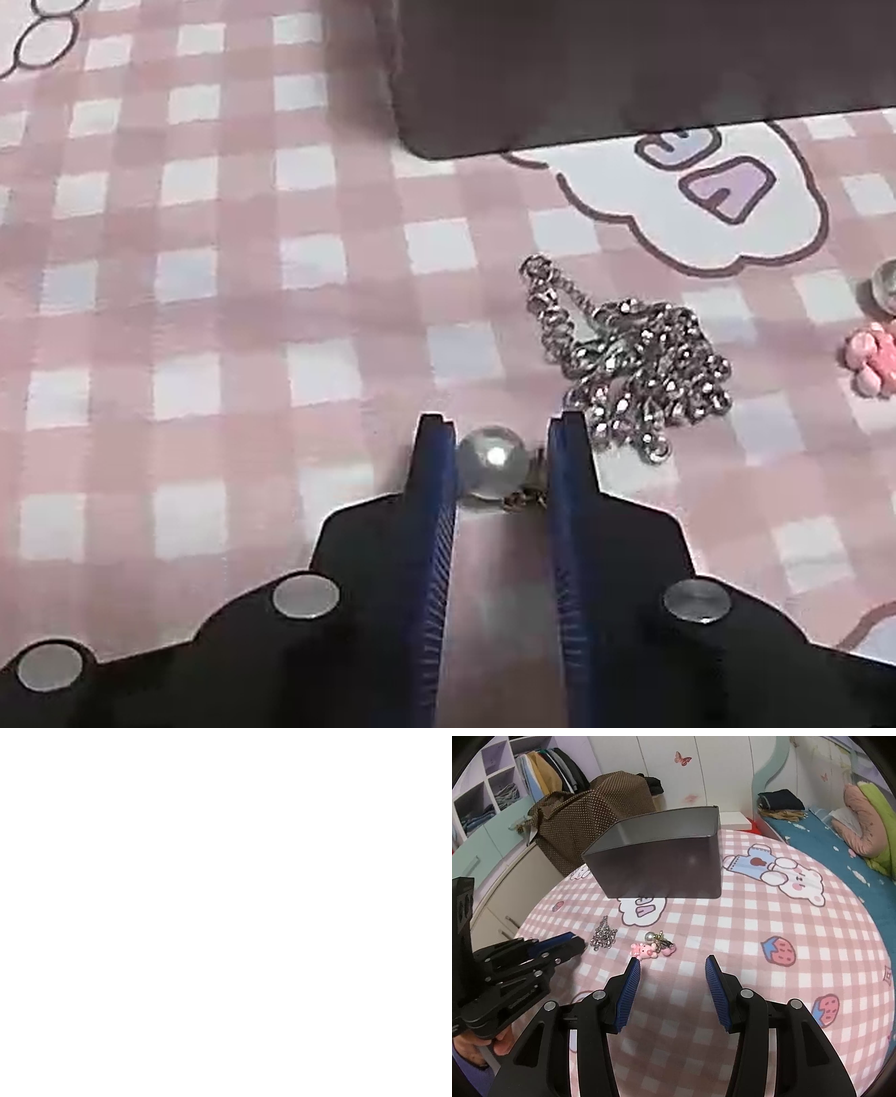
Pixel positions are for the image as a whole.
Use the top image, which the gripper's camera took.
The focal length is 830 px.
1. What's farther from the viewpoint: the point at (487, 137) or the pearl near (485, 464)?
The point at (487, 137)
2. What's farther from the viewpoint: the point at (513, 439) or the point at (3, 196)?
The point at (3, 196)
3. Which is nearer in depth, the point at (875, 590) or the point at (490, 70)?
The point at (875, 590)
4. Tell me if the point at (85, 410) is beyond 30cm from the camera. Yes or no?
No
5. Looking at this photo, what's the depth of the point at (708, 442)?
Roughly 13.9cm
